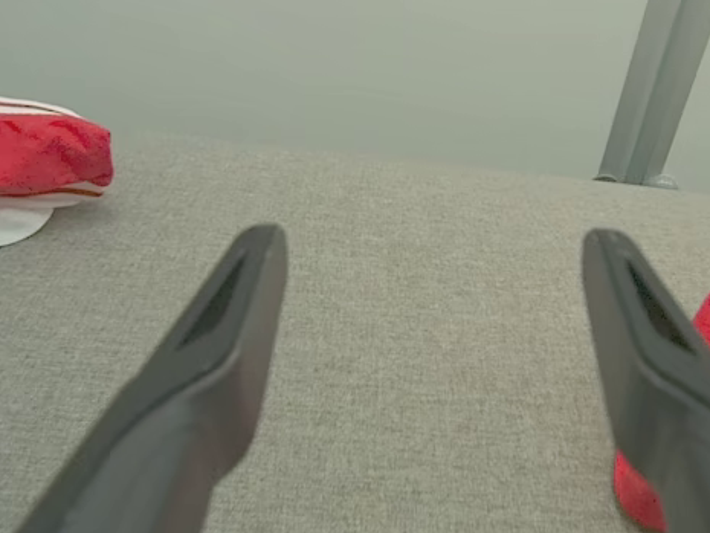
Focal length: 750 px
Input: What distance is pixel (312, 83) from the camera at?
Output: 74.0 cm
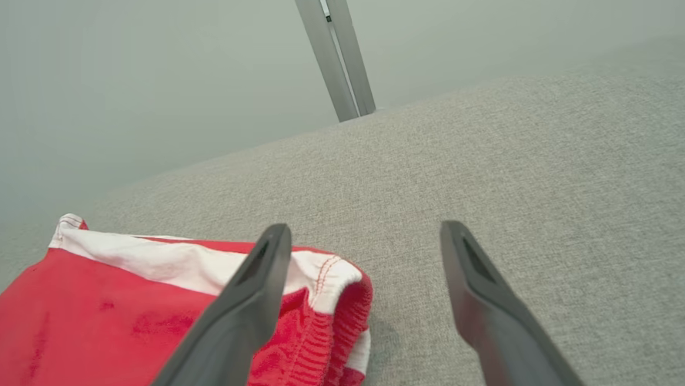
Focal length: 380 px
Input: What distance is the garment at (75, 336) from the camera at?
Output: 25.0 cm
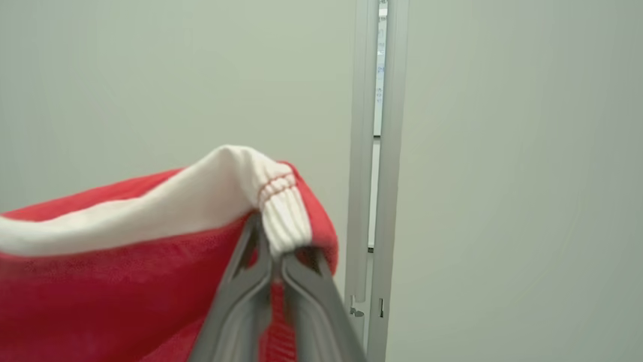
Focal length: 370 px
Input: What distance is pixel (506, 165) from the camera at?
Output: 59.0 cm
